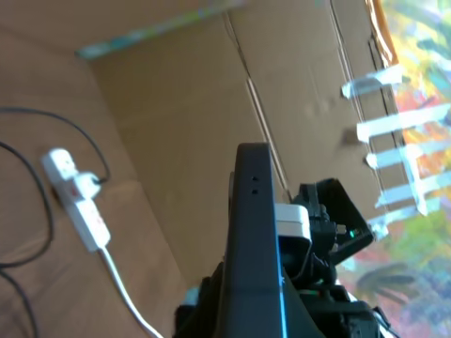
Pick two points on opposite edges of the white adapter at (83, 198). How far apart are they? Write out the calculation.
Actual size ≈ 20.8 cm
Endpoints: (56, 148), (107, 242)
Size in pixels = √((107 − 56)² + (242 − 148)²) = 107 px
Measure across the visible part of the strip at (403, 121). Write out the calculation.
Actual size ≈ 31.4 cm
Endpoints: (357, 134), (450, 108)
Size in pixels = √((450 − 357)² + (134 − 108)²) = 97 px
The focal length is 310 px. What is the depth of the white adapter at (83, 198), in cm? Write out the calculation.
Distance = focal length × actual size ÷ size in pixels = 310 × 20.8 ÷ 107 = 60.3 cm
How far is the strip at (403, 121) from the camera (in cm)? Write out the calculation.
Distance = focal length × actual size ÷ size in pixels = 310 × 31.4 ÷ 97 = 100.4 cm
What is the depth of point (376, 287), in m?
1.09
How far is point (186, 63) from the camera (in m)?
0.92
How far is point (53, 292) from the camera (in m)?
0.47
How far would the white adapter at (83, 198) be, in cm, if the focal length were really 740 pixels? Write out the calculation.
Distance = focal length × actual size ÷ size in pixels = 740 × 20.8 ÷ 107 = 143.9 cm
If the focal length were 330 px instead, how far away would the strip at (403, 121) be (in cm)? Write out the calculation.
Distance = focal length × actual size ÷ size in pixels = 330 × 31.4 ÷ 97 = 106.8 cm
